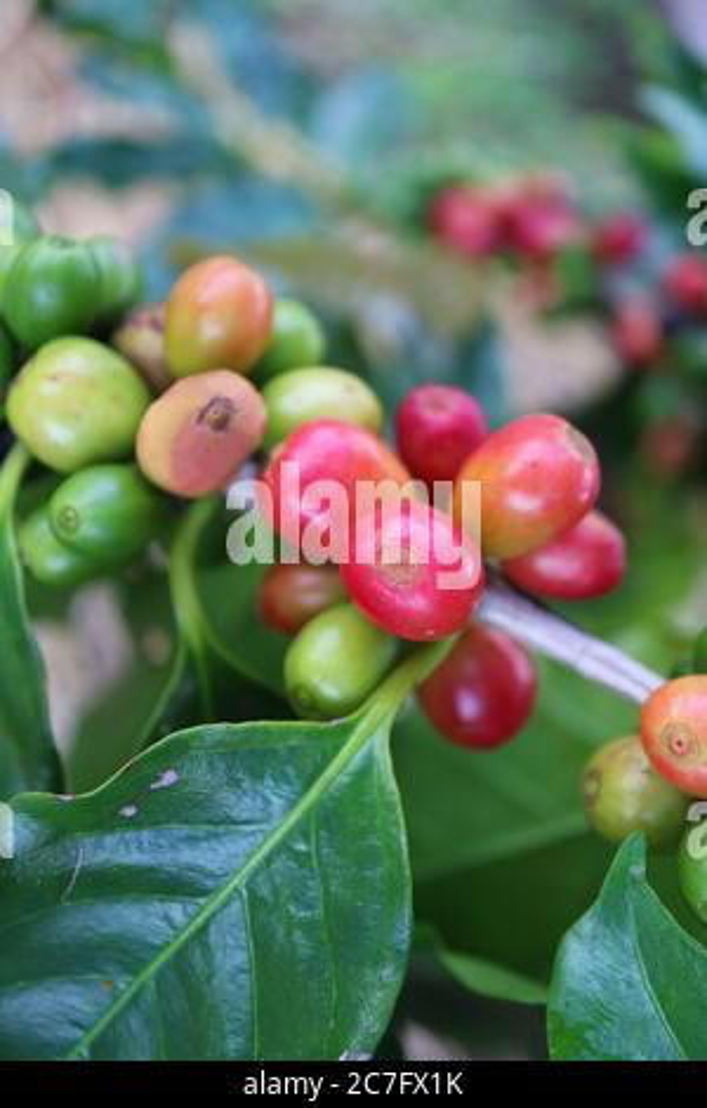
The real-world distance between the green coffee cherry @ <76, 404> and the coffee cherry @ <333, 467> is approximately 3 cm.
The point at <69, 854> appears at a camera distance of 20 cm.
Of the green coffee cherry @ <76, 404> and the point at <547, 828>, the one farther from the camera is the point at <547, 828>.
The depth of the coffee cherry @ <333, 467> is 20 cm.
Looking through the camera, the point at <189, 889> is about 19 cm away.
Seen from the camera, the point at <500, 687> lies at a depth of 21 cm.
A string stretched from the point at <189, 889> to the point at <500, 687> would measure 4 cm.
